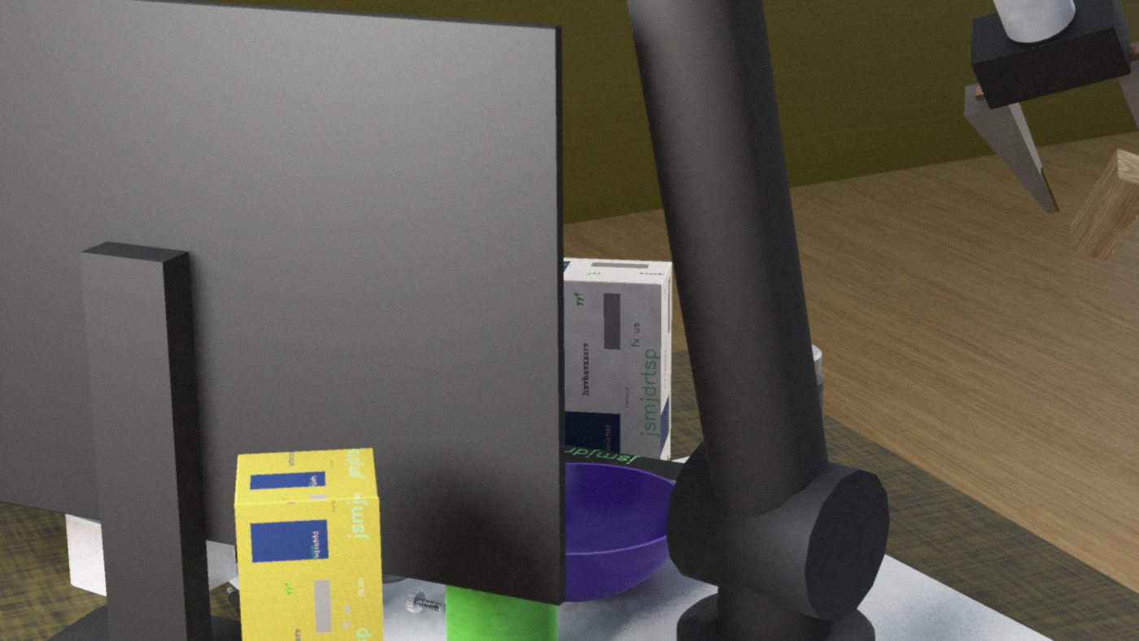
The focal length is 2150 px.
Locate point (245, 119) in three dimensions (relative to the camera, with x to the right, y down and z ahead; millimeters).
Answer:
(-175, -108, 1155)

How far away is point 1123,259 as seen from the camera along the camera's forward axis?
207.24 inches

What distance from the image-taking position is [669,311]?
162.3cm

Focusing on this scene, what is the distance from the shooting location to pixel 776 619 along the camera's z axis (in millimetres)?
1259

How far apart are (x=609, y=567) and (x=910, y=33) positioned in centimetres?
492.4

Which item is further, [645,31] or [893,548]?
[893,548]

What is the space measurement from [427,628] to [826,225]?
4.317 metres

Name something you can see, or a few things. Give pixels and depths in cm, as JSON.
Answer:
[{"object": "bolt", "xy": [421, 603], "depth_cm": 139.3}]

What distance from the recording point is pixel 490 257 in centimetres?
111.4

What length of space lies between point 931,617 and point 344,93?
1.764 feet

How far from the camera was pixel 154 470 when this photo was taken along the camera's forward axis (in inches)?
47.75

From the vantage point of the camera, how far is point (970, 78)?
626.3 cm

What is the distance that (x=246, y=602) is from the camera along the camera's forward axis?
1059mm

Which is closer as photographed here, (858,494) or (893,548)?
(858,494)

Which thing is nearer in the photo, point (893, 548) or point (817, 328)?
point (893, 548)

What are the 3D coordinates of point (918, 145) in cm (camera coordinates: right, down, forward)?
(101.0, -50.8, 621.8)

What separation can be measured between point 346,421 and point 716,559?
23.8 cm

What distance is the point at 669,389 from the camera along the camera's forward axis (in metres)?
1.640
